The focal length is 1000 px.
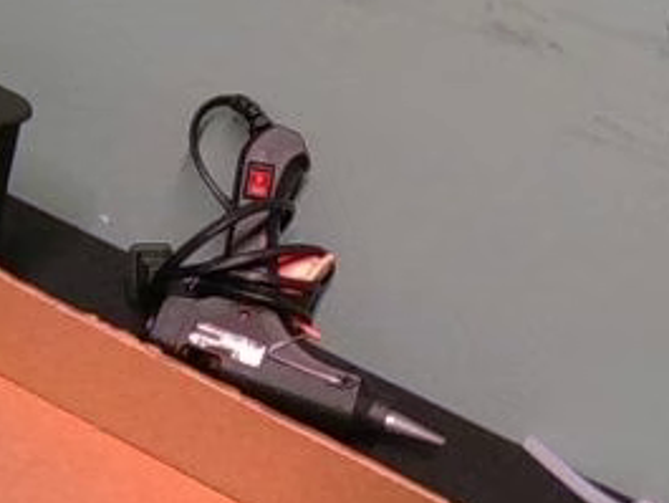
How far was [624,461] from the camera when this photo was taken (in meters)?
0.41

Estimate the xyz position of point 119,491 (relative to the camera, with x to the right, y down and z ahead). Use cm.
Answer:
(-7.0, 7.9, 33.1)

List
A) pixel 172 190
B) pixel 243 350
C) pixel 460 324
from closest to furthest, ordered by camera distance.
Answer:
pixel 243 350
pixel 460 324
pixel 172 190

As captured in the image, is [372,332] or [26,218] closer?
[372,332]

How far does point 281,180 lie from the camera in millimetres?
402

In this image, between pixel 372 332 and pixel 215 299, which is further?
pixel 372 332

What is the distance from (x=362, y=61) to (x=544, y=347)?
139mm

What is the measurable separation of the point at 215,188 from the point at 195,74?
0.05 m

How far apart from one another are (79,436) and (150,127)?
153mm

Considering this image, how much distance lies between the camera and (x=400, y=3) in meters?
0.39

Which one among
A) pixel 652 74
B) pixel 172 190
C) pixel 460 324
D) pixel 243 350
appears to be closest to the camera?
pixel 652 74

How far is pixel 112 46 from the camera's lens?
1.443ft

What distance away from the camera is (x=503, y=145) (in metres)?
0.39

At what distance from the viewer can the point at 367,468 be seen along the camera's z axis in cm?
32.2

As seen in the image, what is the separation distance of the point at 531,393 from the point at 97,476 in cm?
18.4

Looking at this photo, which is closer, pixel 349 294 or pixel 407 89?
pixel 407 89

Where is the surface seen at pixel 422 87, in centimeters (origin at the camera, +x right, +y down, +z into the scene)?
(3.5, -6.4, 39.3)

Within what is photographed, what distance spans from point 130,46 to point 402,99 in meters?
0.12

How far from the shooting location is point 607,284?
1.283ft

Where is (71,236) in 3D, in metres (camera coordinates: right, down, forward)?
(-0.121, -0.007, 0.470)

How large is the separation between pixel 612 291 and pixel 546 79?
8.9cm

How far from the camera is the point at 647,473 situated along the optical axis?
412 millimetres

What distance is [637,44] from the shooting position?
358 mm
